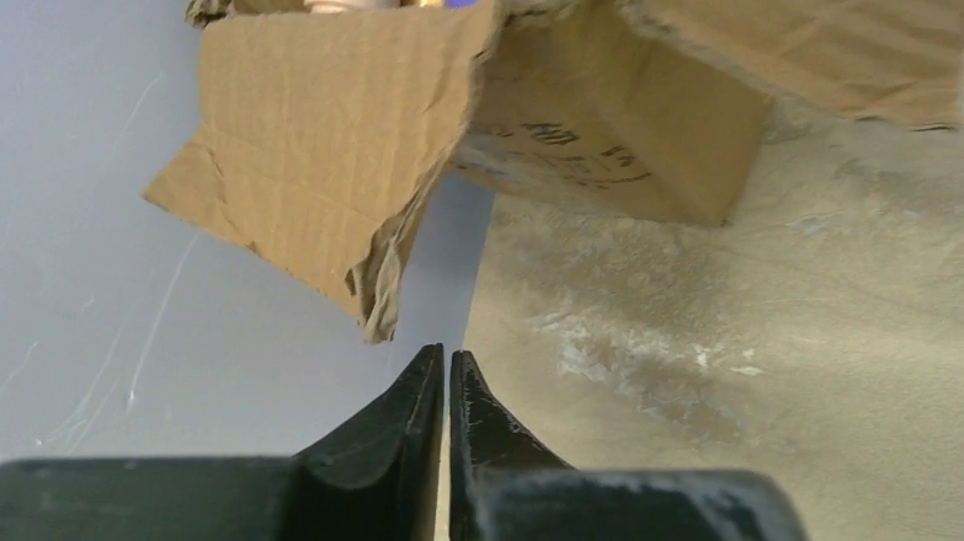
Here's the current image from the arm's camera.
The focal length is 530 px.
The distance between the lens and the cardboard box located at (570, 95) is 0.108 metres.
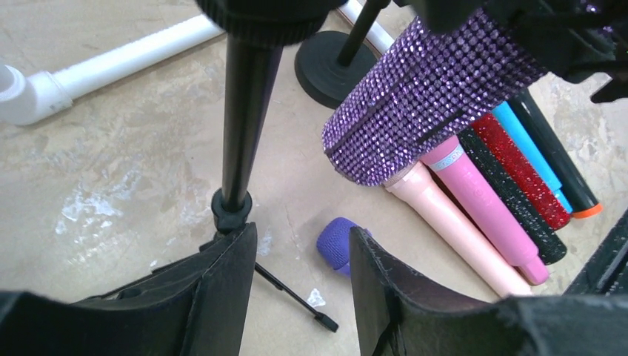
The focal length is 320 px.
The distance between the lens and the red glitter is 0.395 metres.
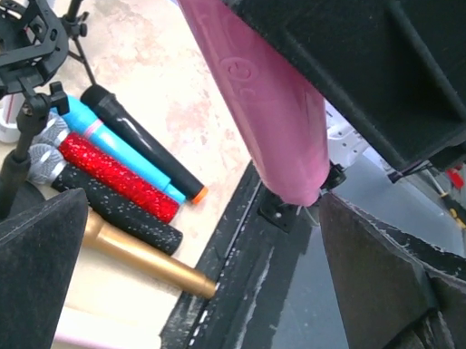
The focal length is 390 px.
The distance between the lens and the red glitter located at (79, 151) is 0.526 metres.
